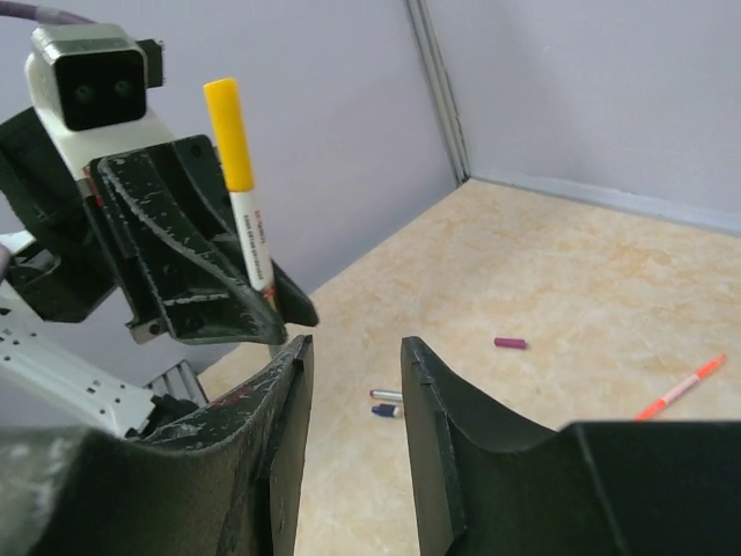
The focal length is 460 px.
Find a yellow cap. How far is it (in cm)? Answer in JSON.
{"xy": [222, 93], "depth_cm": 16.3}
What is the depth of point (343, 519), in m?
0.507
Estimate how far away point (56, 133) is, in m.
0.222
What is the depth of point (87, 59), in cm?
20.3
